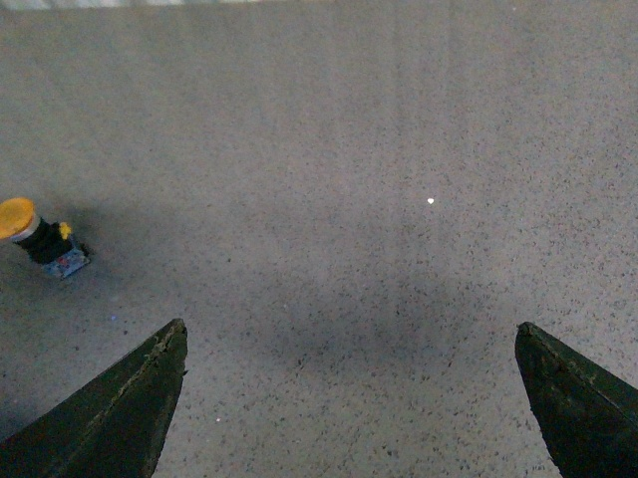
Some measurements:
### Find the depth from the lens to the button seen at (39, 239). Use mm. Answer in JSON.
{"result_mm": 315}

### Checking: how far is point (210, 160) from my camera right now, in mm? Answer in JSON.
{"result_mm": 402}

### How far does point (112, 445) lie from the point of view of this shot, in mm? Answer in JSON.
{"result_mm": 69}

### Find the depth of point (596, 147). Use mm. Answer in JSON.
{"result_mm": 335}

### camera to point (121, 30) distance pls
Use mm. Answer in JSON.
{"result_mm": 602}

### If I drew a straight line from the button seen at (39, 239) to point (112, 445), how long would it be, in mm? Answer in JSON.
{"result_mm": 312}

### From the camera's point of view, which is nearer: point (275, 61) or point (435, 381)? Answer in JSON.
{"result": "point (435, 381)"}

